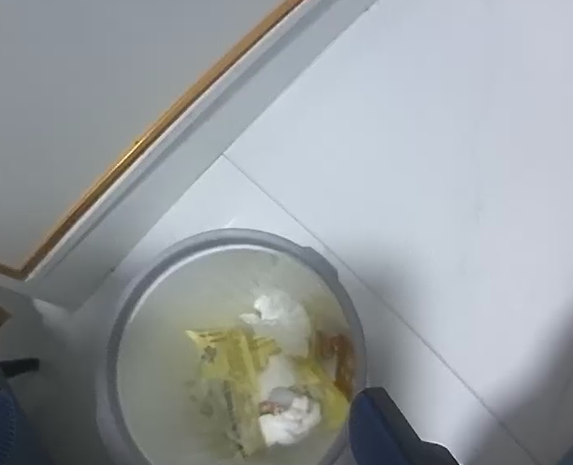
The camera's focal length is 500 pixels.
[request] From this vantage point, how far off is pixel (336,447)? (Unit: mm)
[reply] 305 millimeters
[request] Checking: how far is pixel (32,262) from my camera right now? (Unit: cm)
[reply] 53.1 centimeters
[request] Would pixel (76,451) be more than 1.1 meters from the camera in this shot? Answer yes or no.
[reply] no
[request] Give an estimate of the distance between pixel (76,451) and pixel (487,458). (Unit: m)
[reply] 0.506 meters
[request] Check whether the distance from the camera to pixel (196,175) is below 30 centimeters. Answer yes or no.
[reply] no
